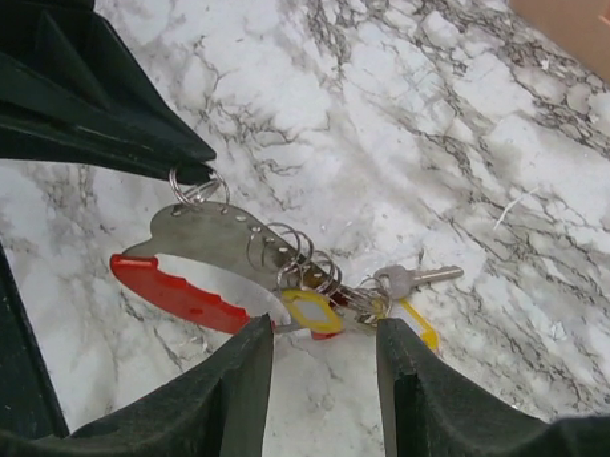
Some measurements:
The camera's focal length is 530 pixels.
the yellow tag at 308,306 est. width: 0.7 in
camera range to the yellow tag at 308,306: 9.5 in
